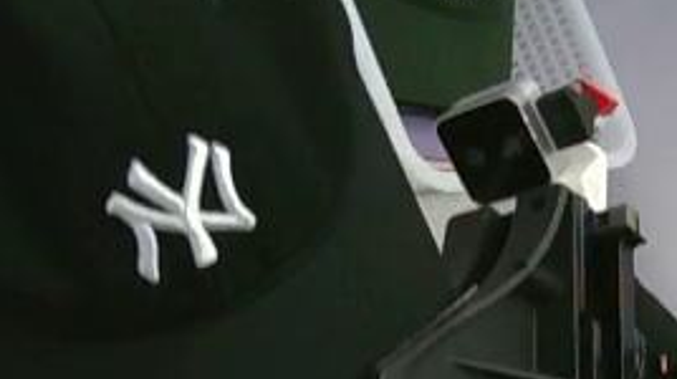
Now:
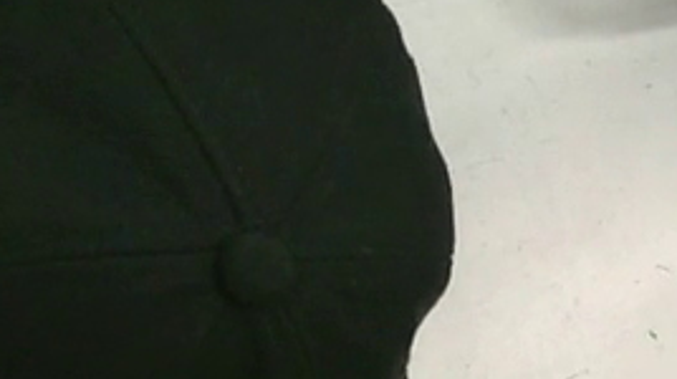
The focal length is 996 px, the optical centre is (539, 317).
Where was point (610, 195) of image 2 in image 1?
out of view
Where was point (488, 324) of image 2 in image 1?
out of view
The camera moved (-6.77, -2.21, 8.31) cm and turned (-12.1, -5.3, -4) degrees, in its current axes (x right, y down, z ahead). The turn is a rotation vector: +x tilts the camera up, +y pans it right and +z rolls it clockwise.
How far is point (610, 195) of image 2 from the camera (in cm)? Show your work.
In image 1: out of view, so can't triangulate
Depth ≈ 62.1 cm
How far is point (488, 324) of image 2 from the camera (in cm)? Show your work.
In image 1: out of view, so can't triangulate
Depth ≈ 54.9 cm
